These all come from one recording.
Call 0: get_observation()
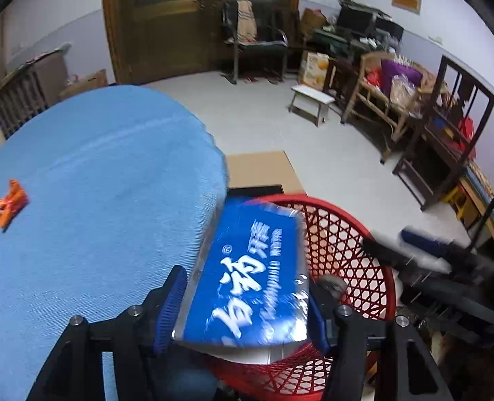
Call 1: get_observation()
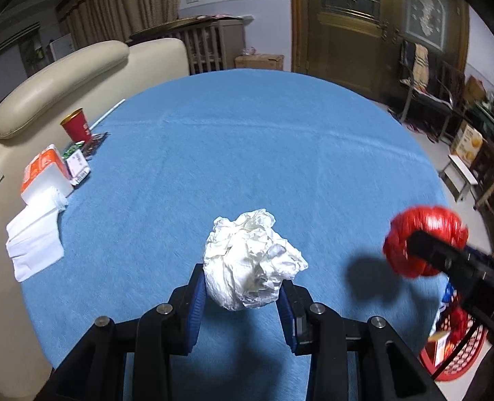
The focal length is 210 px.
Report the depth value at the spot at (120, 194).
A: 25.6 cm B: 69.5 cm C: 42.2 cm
A: 25.6 cm
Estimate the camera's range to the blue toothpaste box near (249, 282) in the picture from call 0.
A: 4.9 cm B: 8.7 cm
B: 8.7 cm
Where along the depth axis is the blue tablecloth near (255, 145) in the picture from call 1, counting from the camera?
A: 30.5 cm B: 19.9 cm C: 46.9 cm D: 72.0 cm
A: 30.5 cm
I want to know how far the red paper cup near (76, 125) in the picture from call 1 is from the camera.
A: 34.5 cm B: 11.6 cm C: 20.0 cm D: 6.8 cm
A: 34.5 cm
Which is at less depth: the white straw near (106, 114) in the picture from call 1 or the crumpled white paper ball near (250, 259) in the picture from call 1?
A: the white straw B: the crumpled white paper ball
B: the crumpled white paper ball
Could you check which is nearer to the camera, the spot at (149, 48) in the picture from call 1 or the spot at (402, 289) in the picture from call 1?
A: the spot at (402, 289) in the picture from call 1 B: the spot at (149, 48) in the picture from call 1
A: the spot at (402, 289) in the picture from call 1
